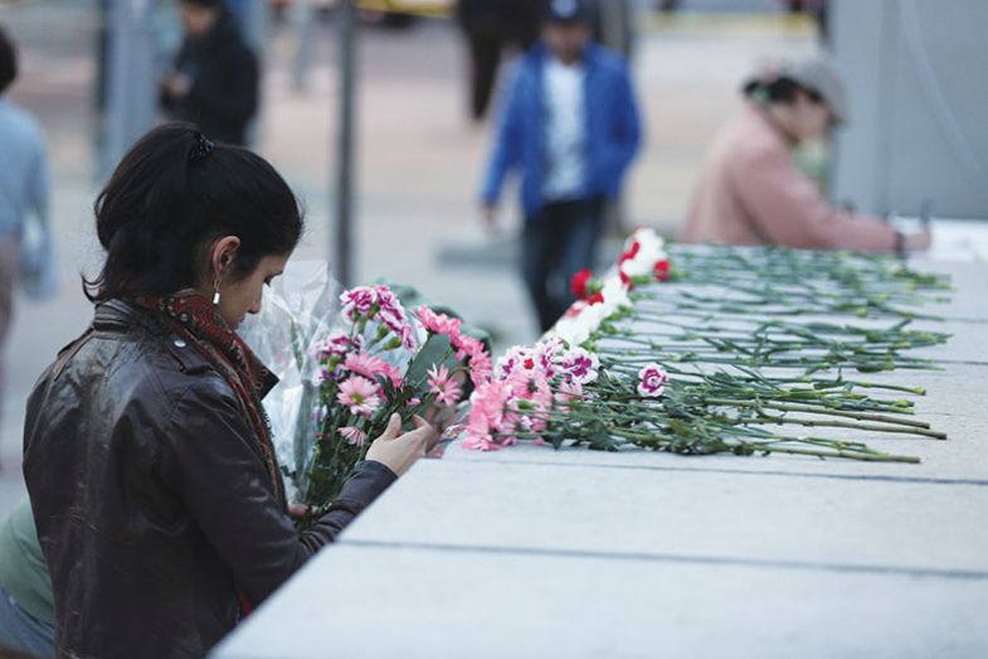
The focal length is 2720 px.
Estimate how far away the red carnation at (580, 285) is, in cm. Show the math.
Endpoints: (584, 268), (578, 299)
Actual size ≈ 7.7 cm
Size in pixels = √((584 - 578)² + (299 - 268)²) = 32 px
Distance = focal length × actual size / size in pixels = 2720 × 7.7 / 32 = 654.5 cm
